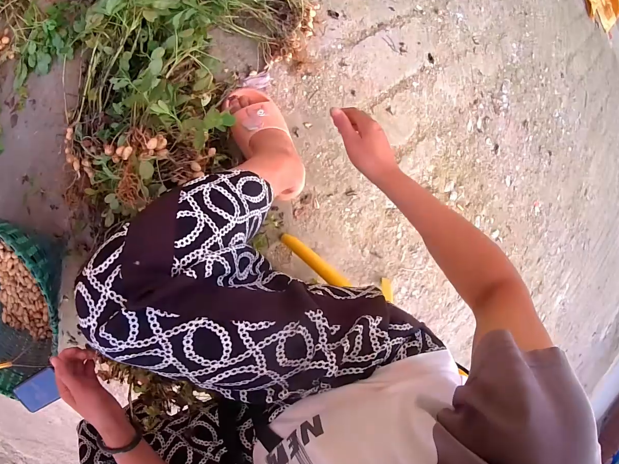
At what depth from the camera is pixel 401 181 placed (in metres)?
0.392

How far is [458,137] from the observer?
871 millimetres

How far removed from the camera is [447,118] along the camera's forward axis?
0.831m

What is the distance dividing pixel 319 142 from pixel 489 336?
2.007 feet

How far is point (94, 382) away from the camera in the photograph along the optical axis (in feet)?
1.100

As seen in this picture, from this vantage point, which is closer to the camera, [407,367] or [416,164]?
[407,367]

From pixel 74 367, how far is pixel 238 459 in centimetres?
29.2

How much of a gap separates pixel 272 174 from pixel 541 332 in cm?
44.3

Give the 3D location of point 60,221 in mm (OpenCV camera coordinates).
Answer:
(-577, -34, 565)

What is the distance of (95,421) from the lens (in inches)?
11.04

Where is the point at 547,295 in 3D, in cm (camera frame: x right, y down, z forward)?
(141.9, 34.2, 144.0)

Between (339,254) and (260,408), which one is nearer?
(260,408)

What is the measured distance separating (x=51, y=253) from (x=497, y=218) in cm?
137.7

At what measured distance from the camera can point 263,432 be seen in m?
0.366

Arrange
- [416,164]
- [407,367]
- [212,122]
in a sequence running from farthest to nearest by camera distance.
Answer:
1. [416,164]
2. [212,122]
3. [407,367]

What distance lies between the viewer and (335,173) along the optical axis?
0.754 m

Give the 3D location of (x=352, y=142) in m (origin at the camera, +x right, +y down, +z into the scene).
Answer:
(0.059, -0.122, 0.415)

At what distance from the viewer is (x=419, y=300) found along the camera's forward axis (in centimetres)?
98.7

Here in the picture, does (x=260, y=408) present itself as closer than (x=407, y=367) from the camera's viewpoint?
No

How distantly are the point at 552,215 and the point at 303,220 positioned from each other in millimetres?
1309

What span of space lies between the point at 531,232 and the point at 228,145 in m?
1.313

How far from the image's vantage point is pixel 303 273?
79.3 centimetres

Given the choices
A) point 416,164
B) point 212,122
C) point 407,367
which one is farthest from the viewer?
point 416,164
